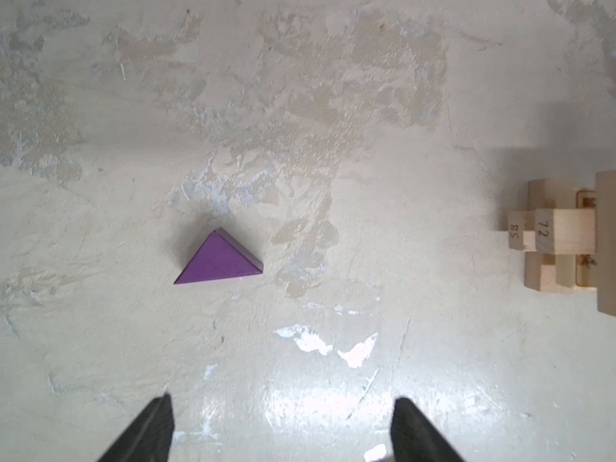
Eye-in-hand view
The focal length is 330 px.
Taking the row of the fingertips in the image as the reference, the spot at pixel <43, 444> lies below it.
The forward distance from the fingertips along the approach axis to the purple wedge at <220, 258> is 11.2 centimetres.
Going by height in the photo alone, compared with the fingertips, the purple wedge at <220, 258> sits higher.
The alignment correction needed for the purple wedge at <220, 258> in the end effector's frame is 3.7 centimetres to the left and 4.3 centimetres down.
